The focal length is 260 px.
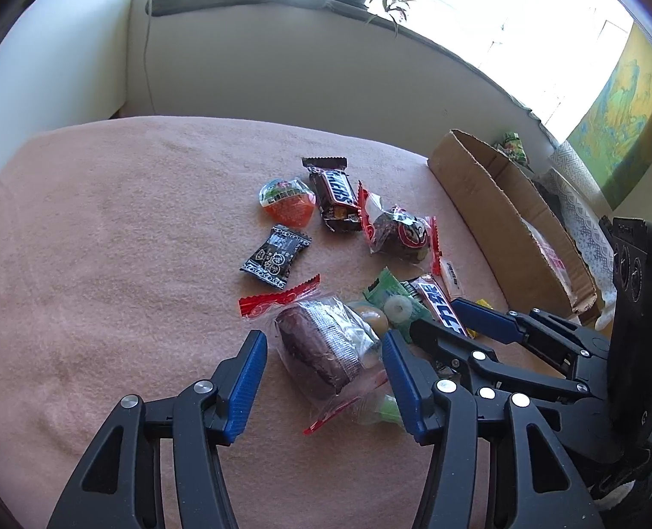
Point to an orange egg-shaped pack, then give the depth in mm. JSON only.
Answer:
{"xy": [287, 202], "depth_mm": 183}

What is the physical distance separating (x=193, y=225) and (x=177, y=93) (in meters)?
0.586

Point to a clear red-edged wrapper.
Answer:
(317, 347)

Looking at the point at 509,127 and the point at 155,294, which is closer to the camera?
the point at 155,294

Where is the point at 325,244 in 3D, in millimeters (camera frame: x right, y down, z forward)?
(0, -15, 191)

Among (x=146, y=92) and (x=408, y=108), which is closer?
(x=146, y=92)

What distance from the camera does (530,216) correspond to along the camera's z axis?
0.309 metres

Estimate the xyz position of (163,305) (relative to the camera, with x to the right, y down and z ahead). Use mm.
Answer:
(-91, 23, 127)

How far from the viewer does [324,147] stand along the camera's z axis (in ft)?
0.875

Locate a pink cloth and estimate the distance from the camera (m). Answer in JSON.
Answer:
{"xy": [116, 240], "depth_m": 0.136}

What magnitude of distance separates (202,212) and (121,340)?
10.4cm

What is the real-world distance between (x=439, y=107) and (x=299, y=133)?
617 mm

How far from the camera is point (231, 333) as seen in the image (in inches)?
5.22

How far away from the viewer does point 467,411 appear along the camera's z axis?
2.38 inches

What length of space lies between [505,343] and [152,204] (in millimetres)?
268

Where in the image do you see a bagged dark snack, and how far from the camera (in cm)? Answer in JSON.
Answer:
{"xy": [394, 232], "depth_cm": 17.9}

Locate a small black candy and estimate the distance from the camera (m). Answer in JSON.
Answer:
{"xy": [274, 257], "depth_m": 0.160}

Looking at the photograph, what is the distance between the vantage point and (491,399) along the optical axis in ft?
0.230

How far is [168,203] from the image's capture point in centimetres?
16.6

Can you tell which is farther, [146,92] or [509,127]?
[509,127]

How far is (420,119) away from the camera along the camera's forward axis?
0.673 metres

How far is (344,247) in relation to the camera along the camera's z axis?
0.636ft
